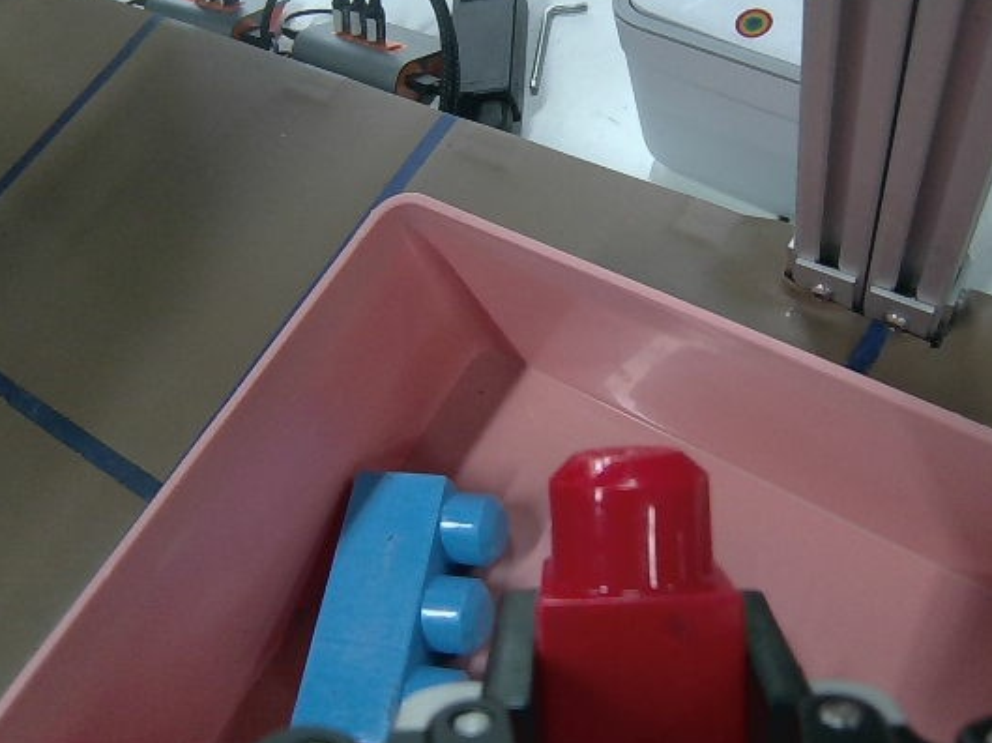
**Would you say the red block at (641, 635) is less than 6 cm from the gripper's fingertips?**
Yes

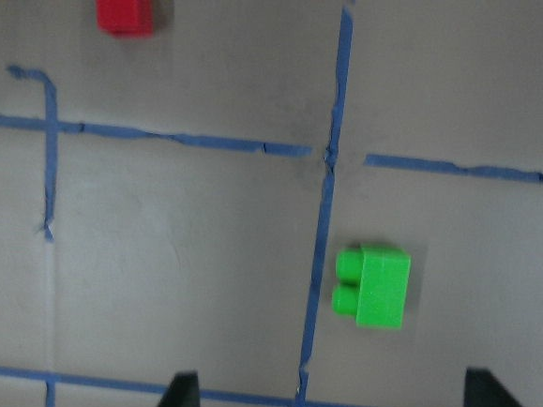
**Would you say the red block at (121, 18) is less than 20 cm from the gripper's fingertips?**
No

